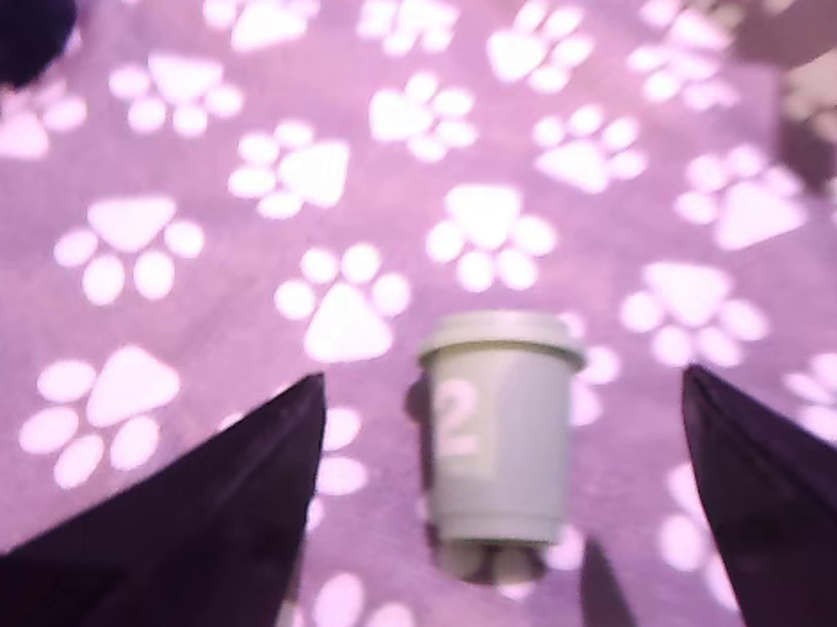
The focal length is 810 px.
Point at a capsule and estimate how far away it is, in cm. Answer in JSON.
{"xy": [499, 456], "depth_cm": 13.3}
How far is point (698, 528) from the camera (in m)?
0.152
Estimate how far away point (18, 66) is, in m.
0.179
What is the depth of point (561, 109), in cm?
19.7
